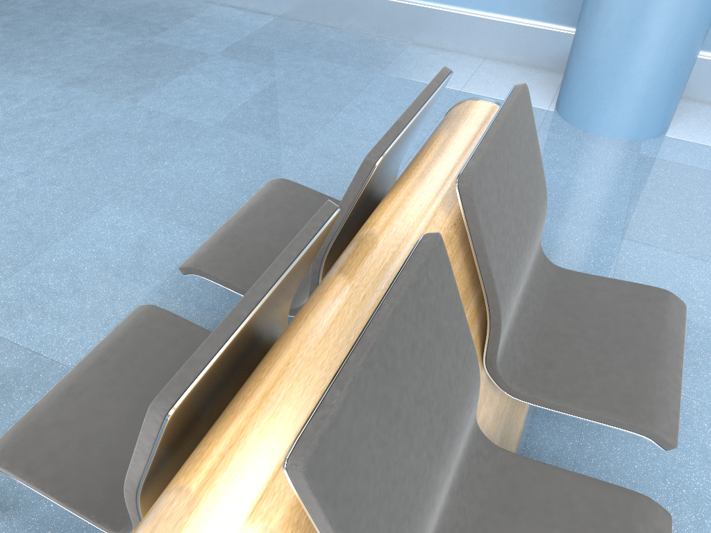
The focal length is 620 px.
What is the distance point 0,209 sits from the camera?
2.50m

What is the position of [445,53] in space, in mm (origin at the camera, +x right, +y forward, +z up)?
(565, 3868, 1341)

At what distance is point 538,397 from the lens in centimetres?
140

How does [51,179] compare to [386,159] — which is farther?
[51,179]

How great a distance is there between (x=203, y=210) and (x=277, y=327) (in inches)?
54.1

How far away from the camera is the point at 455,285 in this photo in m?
1.08

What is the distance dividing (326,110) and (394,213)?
2.13m

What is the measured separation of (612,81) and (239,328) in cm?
269

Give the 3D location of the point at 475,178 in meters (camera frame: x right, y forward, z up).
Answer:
(0.23, 1.17, 0.17)

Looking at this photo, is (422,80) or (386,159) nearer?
(386,159)

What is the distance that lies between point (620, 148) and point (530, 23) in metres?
1.05

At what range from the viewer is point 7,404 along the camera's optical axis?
180 centimetres

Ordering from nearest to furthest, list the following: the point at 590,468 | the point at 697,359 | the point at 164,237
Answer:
the point at 590,468 → the point at 697,359 → the point at 164,237

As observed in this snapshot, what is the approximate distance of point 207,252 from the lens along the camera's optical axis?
1.71m

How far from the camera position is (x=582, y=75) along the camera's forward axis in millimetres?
3049

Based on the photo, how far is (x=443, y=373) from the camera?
1026 mm

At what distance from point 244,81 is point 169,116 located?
54 cm

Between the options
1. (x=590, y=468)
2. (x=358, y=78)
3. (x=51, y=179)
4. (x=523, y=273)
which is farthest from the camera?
(x=358, y=78)

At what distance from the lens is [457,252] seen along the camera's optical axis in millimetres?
1266

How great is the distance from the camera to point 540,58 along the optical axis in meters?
3.69

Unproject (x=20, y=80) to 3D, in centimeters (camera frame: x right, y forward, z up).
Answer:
(-184, 338, 102)

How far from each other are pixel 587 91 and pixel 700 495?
6.75 ft

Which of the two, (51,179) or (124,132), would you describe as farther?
(124,132)
